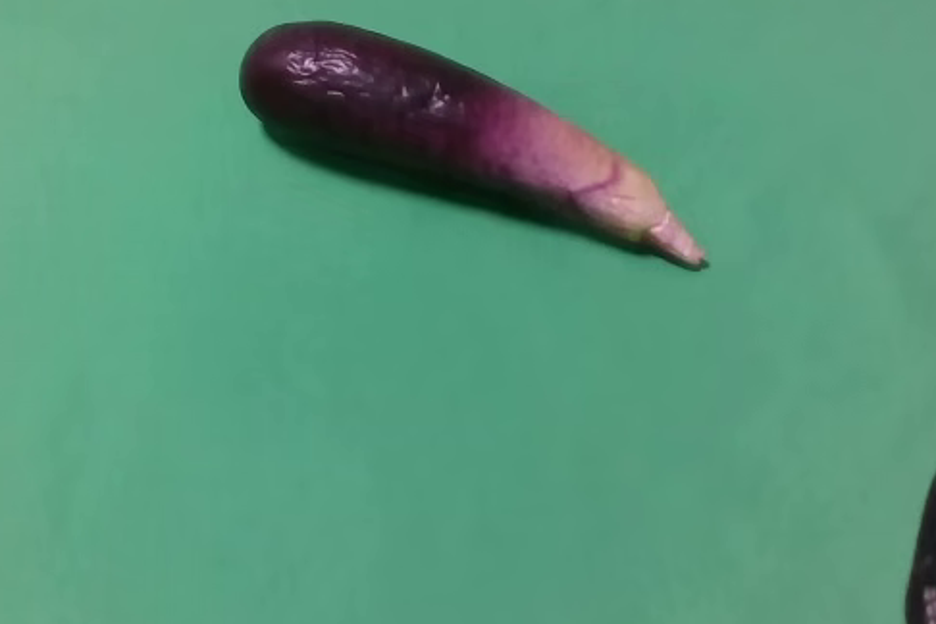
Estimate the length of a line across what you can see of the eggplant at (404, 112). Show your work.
Real size ≈ 15.3 cm
Edge pixels: (241, 64), (655, 187)
Size in the image = sqrt((655 - 241)^2 + (187 - 64)^2) = 432 px
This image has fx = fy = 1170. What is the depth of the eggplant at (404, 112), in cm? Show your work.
Distance = focal length * real size / size in the image = 1170 * 15.3 / 432 = 41.4 cm
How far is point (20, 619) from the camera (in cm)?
36.0
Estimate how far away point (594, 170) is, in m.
0.40
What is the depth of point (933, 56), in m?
0.46
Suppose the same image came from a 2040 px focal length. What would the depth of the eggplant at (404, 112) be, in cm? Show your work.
Distance = focal length * real size / size in the image = 2040 * 15.3 / 432 = 72.2 cm
